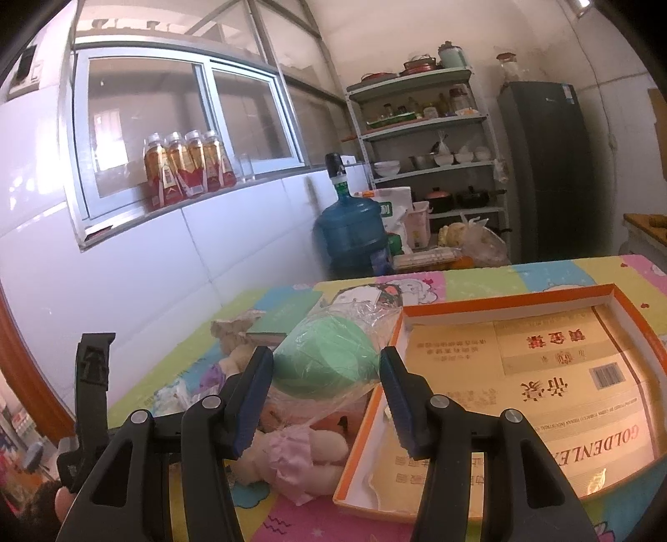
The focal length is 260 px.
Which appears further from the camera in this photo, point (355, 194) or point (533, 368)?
point (355, 194)

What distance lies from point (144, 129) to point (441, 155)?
5.768ft

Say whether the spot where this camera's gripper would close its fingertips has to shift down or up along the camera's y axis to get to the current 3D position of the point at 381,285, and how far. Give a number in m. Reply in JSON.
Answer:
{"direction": "up", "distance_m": 0.036}

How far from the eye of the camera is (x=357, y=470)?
5.36 inches

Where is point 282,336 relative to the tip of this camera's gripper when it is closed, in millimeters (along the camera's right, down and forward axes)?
(-48, 16, 126)

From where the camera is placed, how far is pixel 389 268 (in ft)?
3.379

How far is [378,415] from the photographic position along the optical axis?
0.179 metres

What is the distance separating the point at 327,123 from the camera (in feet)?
5.309

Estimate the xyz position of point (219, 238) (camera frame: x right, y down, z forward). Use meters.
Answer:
(-0.274, -0.119, 0.604)

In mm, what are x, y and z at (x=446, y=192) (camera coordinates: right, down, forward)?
(923, -723, 1759)

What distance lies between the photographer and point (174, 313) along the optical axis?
47.0 cm

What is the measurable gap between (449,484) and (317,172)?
120.8 cm

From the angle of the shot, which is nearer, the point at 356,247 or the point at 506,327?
the point at 506,327

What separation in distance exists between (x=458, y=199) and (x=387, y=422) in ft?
6.302

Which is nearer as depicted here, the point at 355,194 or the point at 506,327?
the point at 506,327

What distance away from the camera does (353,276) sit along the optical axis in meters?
1.063

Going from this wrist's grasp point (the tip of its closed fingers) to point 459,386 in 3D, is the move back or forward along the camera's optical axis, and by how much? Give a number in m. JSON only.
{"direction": "forward", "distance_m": 0.064}

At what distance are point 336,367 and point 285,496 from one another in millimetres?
143

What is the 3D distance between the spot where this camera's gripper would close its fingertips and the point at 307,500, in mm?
124

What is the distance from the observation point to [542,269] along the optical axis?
1.012ft

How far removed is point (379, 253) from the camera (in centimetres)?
100.4

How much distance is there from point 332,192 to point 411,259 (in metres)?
0.545

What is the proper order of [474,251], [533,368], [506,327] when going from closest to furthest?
[533,368]
[506,327]
[474,251]

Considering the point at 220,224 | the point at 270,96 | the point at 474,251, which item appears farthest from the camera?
the point at 270,96

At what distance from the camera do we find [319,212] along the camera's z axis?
1084 millimetres

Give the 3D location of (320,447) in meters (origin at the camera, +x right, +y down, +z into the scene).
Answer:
(-0.005, 0.114, 0.154)

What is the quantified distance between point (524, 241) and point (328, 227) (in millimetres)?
1670
